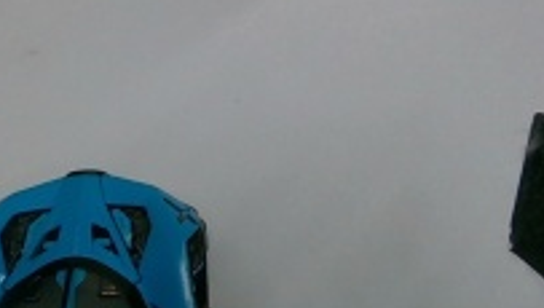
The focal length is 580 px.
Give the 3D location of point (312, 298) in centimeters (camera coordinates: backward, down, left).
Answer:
(-16.6, 3.9, -1.0)

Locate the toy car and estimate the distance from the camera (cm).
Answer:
[71,306], 12.6 cm

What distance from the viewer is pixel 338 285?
0.168 m

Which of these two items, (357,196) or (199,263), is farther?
(357,196)

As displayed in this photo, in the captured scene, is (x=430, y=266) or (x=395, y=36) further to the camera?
(x=395, y=36)

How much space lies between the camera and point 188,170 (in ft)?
0.607

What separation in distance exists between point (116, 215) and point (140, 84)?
72mm

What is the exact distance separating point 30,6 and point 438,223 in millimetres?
171

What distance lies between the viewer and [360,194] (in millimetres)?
185

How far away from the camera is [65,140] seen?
18.8 cm

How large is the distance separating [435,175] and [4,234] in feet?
0.421

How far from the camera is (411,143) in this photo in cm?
19.7

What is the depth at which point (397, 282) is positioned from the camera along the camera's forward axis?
0.170m

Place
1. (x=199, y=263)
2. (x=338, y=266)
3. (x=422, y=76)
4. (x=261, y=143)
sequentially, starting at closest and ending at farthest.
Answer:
(x=199, y=263) → (x=338, y=266) → (x=261, y=143) → (x=422, y=76)

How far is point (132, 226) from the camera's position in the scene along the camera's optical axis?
0.143 meters

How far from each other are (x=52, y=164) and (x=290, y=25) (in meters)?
0.104

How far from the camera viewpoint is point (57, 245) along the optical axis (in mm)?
134

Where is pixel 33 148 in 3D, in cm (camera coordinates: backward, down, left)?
(-18.5, -0.1, 7.9)
